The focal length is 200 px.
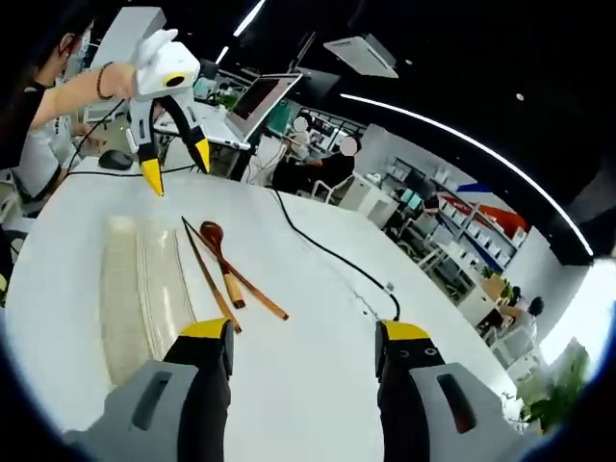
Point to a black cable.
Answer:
(330,252)

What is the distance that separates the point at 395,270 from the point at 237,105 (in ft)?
2.691

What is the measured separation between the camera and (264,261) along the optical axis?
1.127ft

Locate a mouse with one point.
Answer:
[115,159]

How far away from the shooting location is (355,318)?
1.083 feet

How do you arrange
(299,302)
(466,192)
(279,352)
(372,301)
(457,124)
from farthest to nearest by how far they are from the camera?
(466,192), (457,124), (372,301), (299,302), (279,352)

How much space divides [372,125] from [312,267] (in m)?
5.653

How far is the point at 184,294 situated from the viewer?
8.16 inches

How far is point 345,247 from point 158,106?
54.1 centimetres

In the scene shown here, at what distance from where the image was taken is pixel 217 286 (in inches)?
9.73

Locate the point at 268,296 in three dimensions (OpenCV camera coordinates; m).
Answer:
(-0.053, 0.096, 0.279)

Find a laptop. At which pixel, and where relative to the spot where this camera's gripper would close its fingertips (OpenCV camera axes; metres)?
(260, 96), offset (-0.149, -0.472, 0.393)

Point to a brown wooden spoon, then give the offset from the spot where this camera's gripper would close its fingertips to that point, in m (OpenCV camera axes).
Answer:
(219, 252), offset (-0.143, -0.021, 0.168)

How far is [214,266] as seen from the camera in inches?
10.78

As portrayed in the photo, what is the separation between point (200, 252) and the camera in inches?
11.02

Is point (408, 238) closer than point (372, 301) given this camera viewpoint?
No

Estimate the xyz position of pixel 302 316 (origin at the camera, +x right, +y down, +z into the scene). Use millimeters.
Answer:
(-3, 125, 279)

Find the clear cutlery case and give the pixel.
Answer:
(144, 289)

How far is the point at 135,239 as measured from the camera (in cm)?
21.8

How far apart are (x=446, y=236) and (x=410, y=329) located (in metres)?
4.242

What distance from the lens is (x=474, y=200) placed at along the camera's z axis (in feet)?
11.186

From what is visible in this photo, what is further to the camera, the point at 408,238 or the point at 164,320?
the point at 408,238
